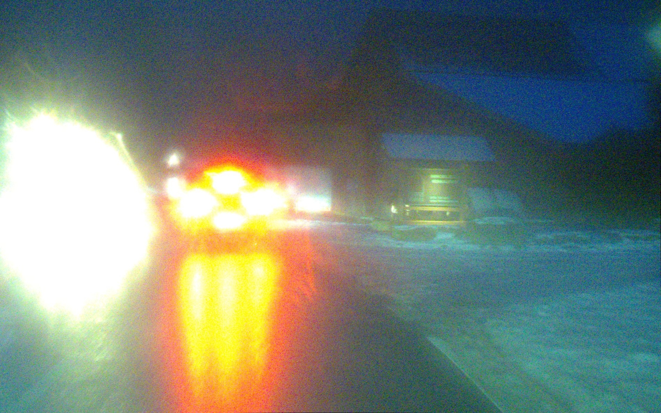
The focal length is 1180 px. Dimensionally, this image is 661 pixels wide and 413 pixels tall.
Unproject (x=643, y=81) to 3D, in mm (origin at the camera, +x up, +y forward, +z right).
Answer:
(839, 8265, 2211)

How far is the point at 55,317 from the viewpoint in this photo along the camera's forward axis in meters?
13.3

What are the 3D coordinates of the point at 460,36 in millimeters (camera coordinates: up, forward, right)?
(6882, 49196, 5520)

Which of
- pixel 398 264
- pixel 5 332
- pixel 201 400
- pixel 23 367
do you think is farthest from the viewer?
pixel 398 264

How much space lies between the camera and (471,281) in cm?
1759

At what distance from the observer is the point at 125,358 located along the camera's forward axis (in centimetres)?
1020

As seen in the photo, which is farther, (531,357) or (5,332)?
(5,332)

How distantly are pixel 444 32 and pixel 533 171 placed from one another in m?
14.0

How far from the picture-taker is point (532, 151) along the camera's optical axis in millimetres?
37386

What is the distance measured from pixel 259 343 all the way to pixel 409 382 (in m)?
2.54

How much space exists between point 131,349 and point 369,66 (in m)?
43.5

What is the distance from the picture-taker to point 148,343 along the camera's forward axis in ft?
36.4

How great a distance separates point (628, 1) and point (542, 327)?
4447 millimetres

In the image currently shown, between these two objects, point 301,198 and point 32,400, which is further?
point 301,198

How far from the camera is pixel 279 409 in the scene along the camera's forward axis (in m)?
7.92

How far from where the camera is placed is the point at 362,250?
24.7m

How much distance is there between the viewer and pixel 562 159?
115 ft

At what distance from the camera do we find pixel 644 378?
27.6ft

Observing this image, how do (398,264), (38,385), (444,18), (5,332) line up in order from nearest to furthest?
(38,385), (5,332), (398,264), (444,18)

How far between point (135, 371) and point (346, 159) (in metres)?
46.7

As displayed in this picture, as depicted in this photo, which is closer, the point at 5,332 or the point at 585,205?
the point at 5,332

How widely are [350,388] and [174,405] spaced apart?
54.3 inches

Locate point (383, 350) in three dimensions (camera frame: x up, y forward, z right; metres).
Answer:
(-1.32, 10.57, 0.49)
